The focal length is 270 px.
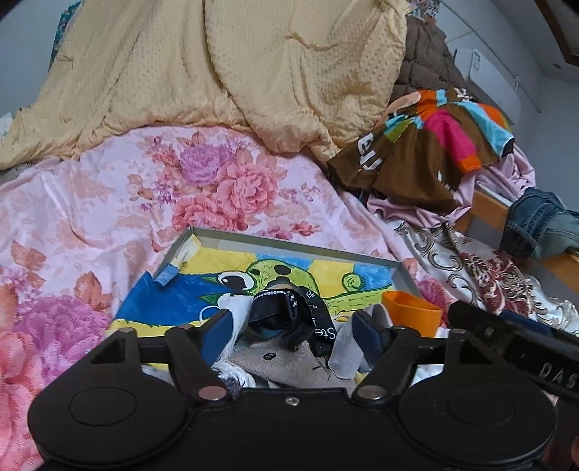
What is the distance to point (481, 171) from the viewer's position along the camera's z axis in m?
0.517

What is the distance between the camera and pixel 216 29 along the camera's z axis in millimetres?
628

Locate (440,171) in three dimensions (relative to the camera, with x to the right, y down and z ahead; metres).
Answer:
(0.332, -0.175, 0.527)

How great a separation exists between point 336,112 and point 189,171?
18.03 inches

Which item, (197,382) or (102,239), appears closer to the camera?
(197,382)

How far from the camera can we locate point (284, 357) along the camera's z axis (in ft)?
0.665

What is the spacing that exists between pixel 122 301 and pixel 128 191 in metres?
0.306

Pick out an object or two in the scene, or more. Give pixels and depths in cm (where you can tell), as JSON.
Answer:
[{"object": "shallow grey tray", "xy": [289, 244], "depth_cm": 42.5}, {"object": "beige cloth", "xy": [285, 362], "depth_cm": 19.9}, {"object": "bed", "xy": [90, 217], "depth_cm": 35.5}, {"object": "black strap", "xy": [285, 315], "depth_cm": 22.4}, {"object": "white mask", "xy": [238, 308]}, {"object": "yellow quilt", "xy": [235, 79], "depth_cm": 65.9}]

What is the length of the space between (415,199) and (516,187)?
1.014 ft

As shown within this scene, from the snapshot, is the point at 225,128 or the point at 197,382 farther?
the point at 225,128

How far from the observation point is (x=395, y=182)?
0.558m

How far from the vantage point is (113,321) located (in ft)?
0.694

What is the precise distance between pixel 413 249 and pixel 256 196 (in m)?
0.346

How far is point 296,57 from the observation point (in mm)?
775

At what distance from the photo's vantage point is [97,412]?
4.2cm

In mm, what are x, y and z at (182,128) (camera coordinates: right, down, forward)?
(-272, -298, 579)

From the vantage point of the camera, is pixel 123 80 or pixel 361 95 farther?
pixel 361 95

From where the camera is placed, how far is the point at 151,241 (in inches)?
14.75
